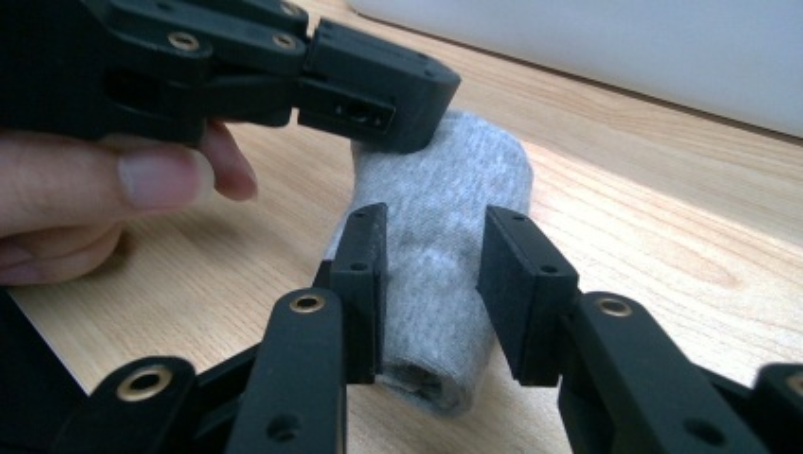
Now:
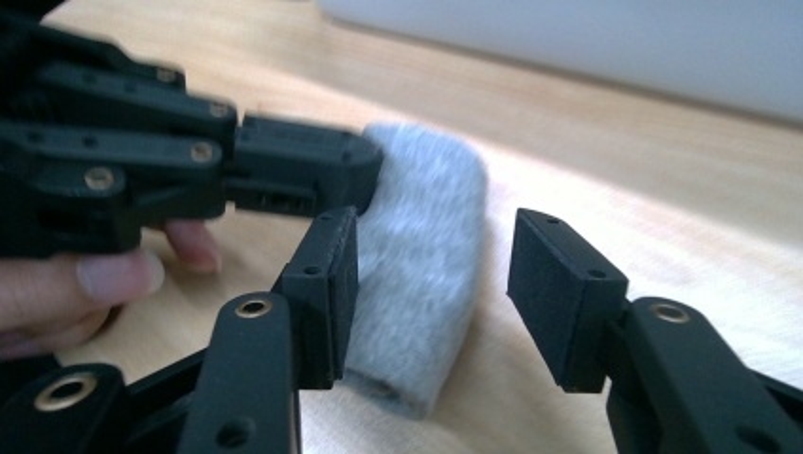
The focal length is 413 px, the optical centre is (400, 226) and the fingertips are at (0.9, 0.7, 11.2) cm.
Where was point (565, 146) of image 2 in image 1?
[603, 149]
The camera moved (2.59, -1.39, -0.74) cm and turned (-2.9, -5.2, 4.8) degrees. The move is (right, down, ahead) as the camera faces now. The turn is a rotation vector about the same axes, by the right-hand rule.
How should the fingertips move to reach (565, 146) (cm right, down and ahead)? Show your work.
Match in image 1: (603, 149)
Lens distortion: small
Corrected for the turn = (603, 149) rotated by (2.9, 5.2, -4.8) degrees = (646, 103)
Disparity in x = 646 − 565 = 81 px
Pixels from centre = 646 − 400 = 246 px
Depth = (focal length × move right − pixels from centre × move ahead) / disparity = (413 × 2.59 − 246 × (-0.74)) / 81 = (1069.67 − (-182.04)) / 81 = 1251.71 / 81 = 15.5 cm
Right of the camera = (x − centre x) × depth / focal length = (565 − 400) × 15.5 / 413 = 6.2 cm
Down from the camera = (y − centre y) × depth / focal length = (146 − 226) × 15.5 / 413 = -3.0 cm
From the fingertips = (right, down, depth) − fingertips = (6.2, -3.0, 15.5) − (0.9, 0.7, 11.2) = (5.3, -3.7, 4.3) cm
Between the fingers? no
